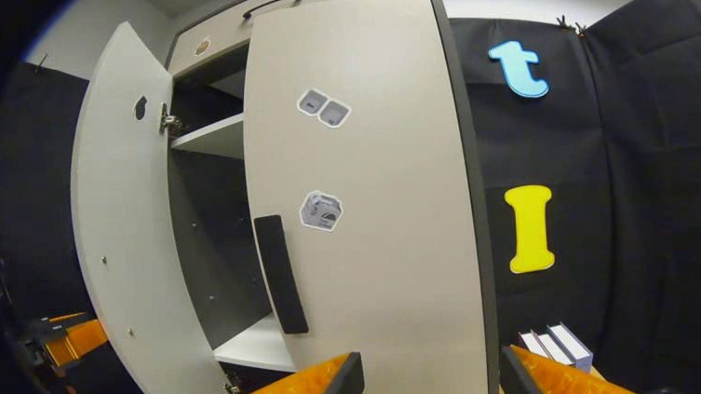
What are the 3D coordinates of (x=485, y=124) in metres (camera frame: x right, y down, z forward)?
(0.432, -0.282, 0.889)

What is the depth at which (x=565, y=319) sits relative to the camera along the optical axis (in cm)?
79.3

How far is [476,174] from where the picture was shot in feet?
1.020

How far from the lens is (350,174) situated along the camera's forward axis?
33.9 centimetres

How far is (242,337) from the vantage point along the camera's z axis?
543 millimetres

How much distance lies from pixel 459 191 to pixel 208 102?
1.923 ft

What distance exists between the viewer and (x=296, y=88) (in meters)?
0.361

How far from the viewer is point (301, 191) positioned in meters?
0.350

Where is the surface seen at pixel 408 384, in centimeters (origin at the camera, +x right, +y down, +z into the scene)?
(6.1, 28.0, 31.9)

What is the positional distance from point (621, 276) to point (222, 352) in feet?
3.968

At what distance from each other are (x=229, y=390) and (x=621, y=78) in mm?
1488

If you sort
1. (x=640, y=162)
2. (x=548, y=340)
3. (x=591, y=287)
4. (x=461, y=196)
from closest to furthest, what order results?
1. (x=461, y=196)
2. (x=548, y=340)
3. (x=640, y=162)
4. (x=591, y=287)

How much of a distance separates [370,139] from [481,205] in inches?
5.98

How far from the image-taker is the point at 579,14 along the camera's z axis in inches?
33.34

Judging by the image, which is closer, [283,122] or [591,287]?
[283,122]

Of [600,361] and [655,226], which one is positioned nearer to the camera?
[655,226]

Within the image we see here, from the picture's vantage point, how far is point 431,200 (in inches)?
12.58

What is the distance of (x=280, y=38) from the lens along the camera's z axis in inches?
14.88

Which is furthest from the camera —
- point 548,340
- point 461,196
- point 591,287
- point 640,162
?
point 591,287

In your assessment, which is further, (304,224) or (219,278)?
(219,278)

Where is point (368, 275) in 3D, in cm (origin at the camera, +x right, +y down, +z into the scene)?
(1.8, 10.1, 33.1)

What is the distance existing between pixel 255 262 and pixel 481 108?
2.826 ft

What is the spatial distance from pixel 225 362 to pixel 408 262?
459 mm
